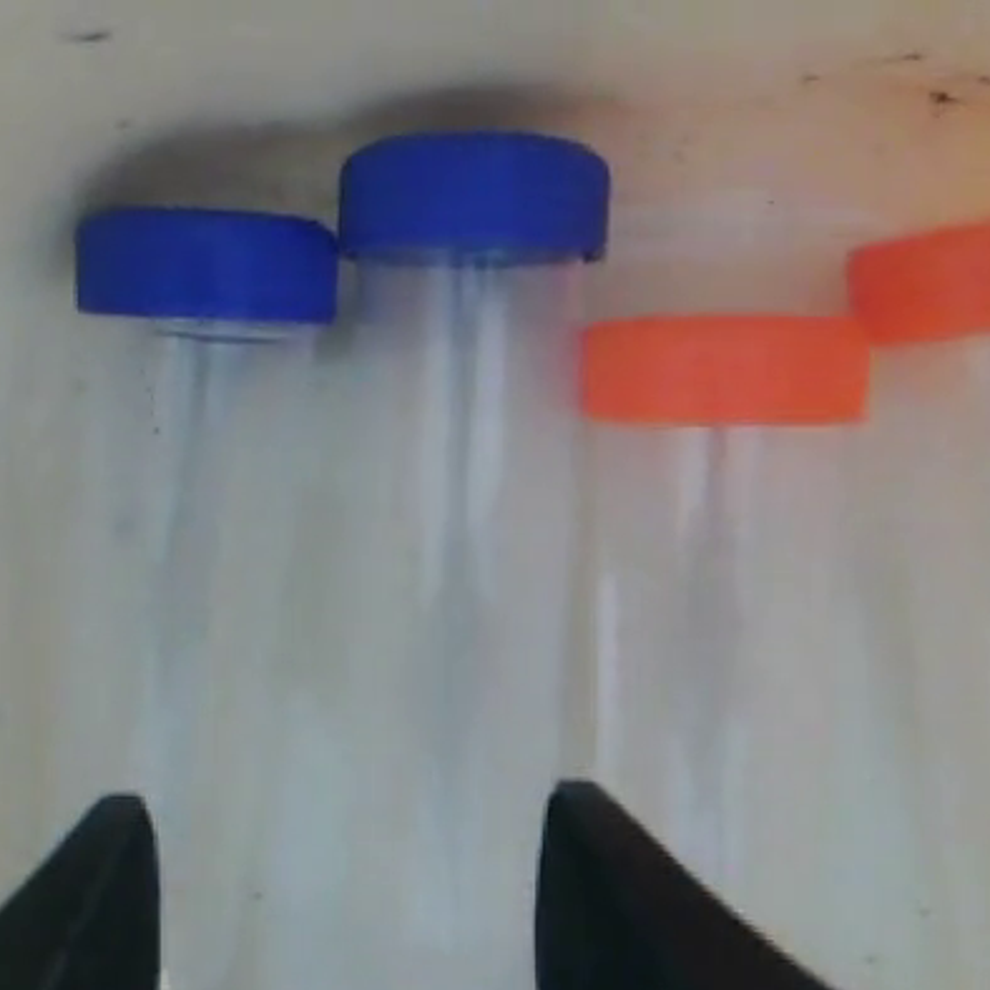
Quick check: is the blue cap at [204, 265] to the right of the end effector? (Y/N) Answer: N
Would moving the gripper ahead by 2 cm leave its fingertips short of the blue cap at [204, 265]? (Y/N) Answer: Y
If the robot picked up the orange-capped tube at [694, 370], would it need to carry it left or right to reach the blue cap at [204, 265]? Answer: left
